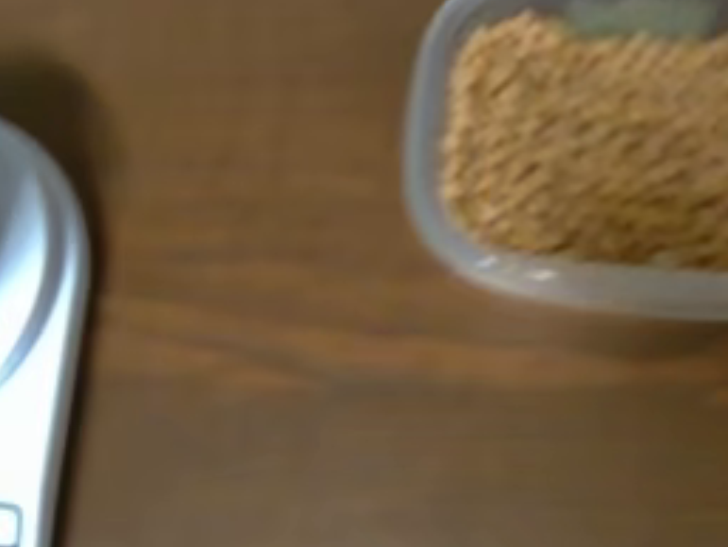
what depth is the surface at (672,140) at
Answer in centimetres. 31.4 cm.
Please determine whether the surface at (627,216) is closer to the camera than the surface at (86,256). Yep.
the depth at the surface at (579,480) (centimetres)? 33.2 cm.
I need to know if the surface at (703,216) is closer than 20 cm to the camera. Nope.
